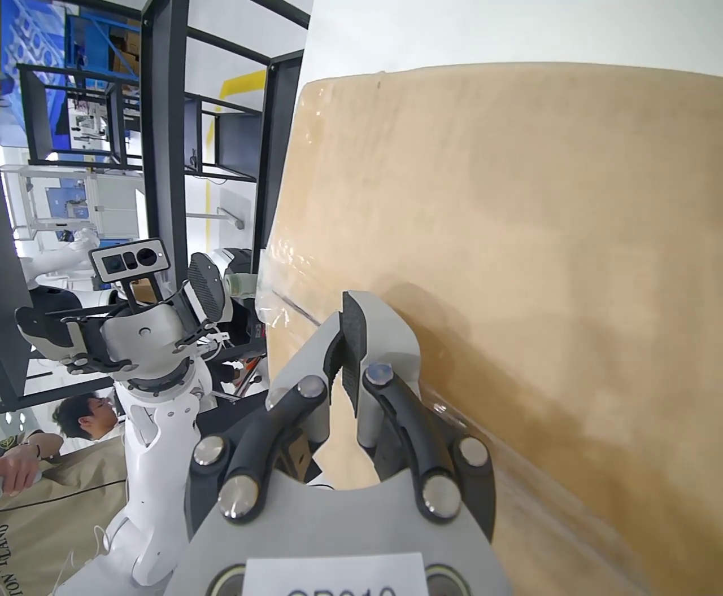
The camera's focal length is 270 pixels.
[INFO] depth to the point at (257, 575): 5 cm
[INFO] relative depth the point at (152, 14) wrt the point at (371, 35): 17 cm
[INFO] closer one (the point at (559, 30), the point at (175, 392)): The point at (559, 30)
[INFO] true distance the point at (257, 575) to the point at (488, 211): 12 cm
